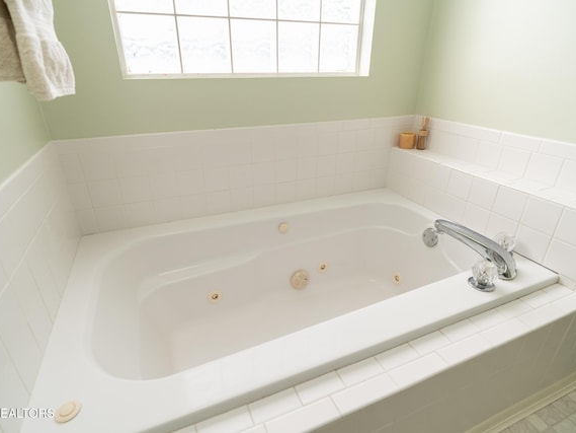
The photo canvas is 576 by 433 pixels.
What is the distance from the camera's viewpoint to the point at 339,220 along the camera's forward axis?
193 cm

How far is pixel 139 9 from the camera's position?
4.51 ft

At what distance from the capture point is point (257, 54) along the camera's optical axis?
1.63 m

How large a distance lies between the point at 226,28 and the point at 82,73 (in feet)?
2.26

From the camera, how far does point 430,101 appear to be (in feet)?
6.34

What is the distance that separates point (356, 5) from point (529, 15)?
0.83 m

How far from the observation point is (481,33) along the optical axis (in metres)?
1.59

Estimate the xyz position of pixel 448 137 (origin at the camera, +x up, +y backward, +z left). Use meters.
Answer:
(0.46, -1.83, -0.94)

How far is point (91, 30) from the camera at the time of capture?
1.27 m

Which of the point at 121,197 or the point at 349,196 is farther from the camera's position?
the point at 349,196

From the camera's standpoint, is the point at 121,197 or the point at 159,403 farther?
the point at 121,197

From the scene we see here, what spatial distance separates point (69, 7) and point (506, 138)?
6.58ft

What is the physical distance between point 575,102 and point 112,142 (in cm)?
198

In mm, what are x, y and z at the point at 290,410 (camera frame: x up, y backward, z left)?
(-478, -769, -5)

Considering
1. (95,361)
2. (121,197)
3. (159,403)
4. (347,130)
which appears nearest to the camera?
(159,403)

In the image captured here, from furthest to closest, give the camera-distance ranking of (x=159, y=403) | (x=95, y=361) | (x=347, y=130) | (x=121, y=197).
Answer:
(x=347, y=130), (x=121, y=197), (x=95, y=361), (x=159, y=403)

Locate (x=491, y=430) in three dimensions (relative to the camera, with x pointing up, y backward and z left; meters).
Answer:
(-0.84, -1.22, -0.80)

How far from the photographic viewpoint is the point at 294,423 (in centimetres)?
74

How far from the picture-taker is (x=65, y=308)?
1077mm

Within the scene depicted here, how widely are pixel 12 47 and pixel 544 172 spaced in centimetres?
190

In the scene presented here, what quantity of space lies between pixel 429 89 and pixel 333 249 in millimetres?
1151

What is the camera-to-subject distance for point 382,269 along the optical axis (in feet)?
6.44

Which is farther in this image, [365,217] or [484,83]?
[365,217]
